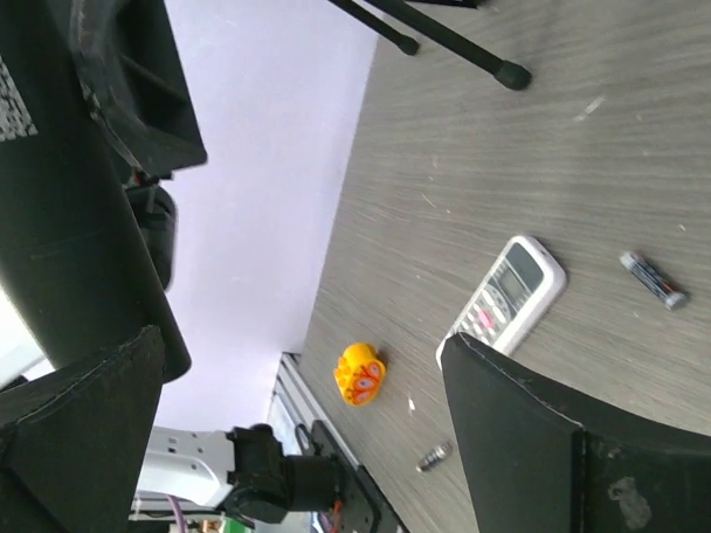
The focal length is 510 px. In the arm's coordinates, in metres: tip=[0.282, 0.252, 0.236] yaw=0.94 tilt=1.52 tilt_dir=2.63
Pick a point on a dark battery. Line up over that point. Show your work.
Dark battery: pixel (642, 269)
Spot straight below the gripper: (302, 339)
Error right in the picture ≈ -0.018 m (measured in the arm's xy plane; from this camera angle, the point appears right of the landing spot)
Error up in the picture ≈ 0.089 m
Picture right, in the arm's axes = (cos(yaw), sin(yaw)) = (cos(0.94), sin(0.94)) = (0.590, 0.808)
Picture up, in the arm's axes = (-sin(yaw), cos(yaw)) = (-0.808, 0.590)
Move = error right × picture right + error up × picture up = -0.018 × (0.590, 0.808) + 0.089 × (-0.808, 0.590) = (-0.083, 0.038) m
Target = tip + move = (0.282, 0.252) + (-0.083, 0.038) = (0.199, 0.290) m
Distance to move = √((-0.083)² + 0.038²) = 0.091 m
Lined up before the move (within 0.02 m)? 0.091 ≥ 0.02, so no
